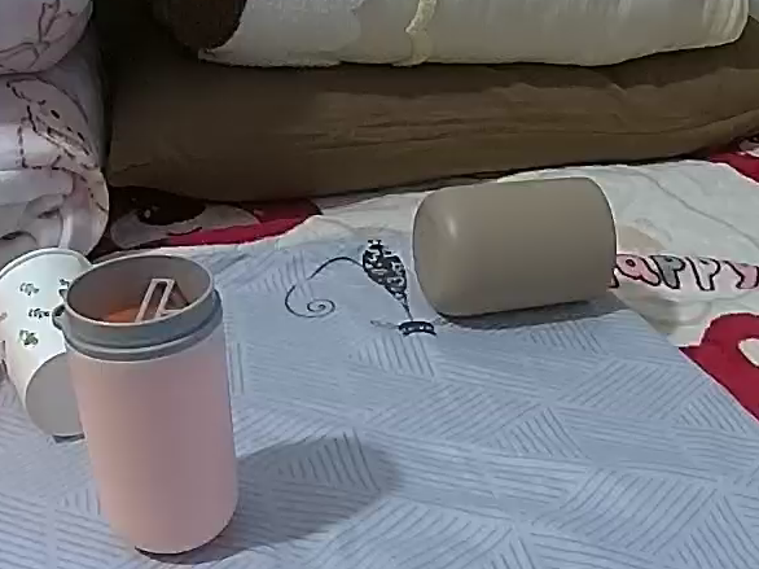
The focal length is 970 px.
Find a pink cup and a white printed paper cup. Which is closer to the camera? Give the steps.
Pink cup: at (137, 319), depth ≈ 34.8 cm
White printed paper cup: at (22, 301), depth ≈ 44.2 cm
Comparison: 34.8 < 44.2
Closer: pink cup
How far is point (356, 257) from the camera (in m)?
0.63
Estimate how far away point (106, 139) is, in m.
0.68
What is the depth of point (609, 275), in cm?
56.9
